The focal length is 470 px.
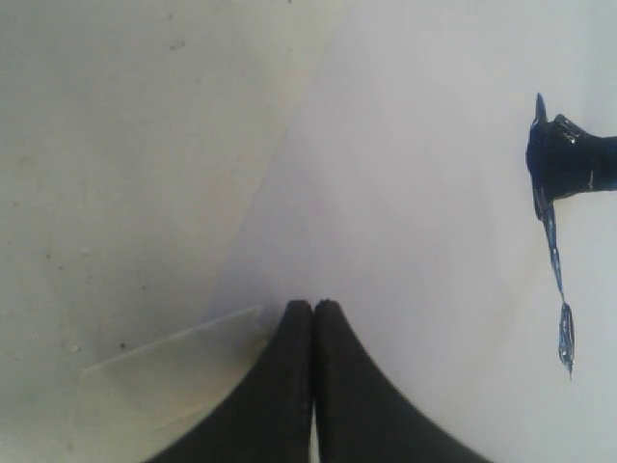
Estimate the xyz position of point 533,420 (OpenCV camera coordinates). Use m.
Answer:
(0.087, 0.081, 0.185)

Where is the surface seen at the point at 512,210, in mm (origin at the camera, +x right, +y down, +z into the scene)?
(71, 0, 165)

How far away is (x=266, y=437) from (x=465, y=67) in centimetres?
12.4

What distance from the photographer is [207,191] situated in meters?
0.107

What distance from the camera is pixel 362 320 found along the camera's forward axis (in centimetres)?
13.6

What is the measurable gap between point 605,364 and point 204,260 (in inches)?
7.59

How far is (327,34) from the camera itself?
0.122m

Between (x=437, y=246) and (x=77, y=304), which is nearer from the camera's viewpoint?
(x=77, y=304)

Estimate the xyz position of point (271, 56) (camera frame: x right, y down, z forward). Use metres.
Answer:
(-0.009, -0.037, 0.115)

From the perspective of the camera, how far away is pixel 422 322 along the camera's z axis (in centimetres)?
14.9

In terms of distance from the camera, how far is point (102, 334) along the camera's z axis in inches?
3.77

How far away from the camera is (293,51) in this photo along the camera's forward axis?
117mm

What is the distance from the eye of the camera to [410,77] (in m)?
0.136

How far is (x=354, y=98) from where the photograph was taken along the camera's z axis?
0.128 metres

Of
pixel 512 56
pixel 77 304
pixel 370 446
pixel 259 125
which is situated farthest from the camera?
pixel 512 56

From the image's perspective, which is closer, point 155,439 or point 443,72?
point 155,439

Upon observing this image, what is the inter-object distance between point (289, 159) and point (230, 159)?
1.6 centimetres

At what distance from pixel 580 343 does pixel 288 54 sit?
170mm

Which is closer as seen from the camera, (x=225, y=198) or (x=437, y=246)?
(x=225, y=198)

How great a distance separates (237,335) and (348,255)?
3.8cm

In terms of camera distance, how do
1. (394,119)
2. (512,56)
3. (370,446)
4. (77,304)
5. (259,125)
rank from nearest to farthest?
(370,446) → (77,304) → (259,125) → (394,119) → (512,56)

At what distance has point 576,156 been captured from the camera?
0.589ft

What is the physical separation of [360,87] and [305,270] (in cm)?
5.1
